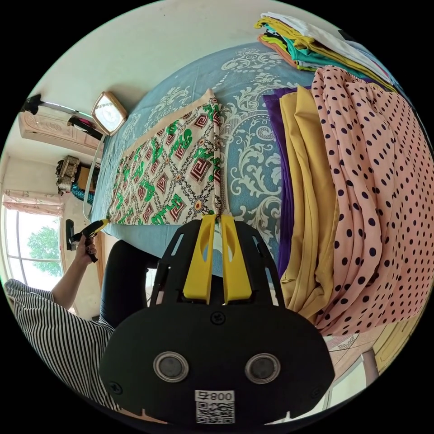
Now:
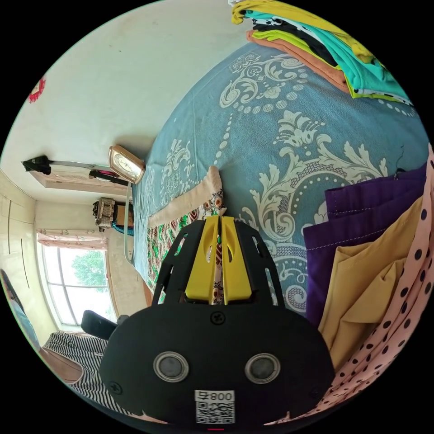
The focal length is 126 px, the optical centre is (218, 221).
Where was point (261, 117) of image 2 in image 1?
[247, 74]
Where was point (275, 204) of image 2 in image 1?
[247, 98]
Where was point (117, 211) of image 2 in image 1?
[79, 173]
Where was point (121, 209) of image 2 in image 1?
[84, 171]
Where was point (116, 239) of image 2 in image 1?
[73, 207]
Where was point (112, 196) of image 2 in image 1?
[78, 156]
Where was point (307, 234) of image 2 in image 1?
[264, 96]
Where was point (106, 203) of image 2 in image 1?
[71, 162]
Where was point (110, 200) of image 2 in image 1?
[76, 160]
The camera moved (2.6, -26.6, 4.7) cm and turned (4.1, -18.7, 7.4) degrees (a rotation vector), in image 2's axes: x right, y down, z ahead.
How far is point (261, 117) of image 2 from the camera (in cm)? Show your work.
Same point in image 1: (247, 74)
Lens distortion: too large to triangulate
Depth: about 17.5 cm
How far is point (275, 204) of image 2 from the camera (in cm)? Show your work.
Same point in image 1: (247, 98)
Lens distortion: too large to triangulate
Depth: about 16.1 cm
